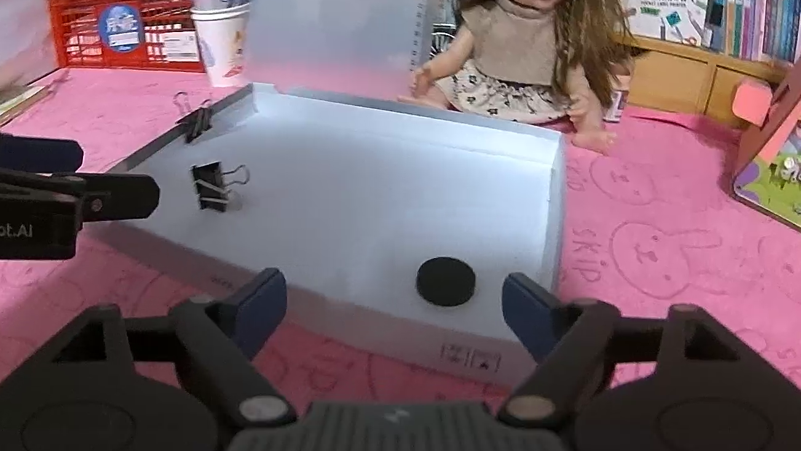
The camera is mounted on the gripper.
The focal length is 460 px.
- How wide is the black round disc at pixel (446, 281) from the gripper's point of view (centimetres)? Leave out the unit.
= 3.3
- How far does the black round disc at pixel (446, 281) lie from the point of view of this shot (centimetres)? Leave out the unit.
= 25.0
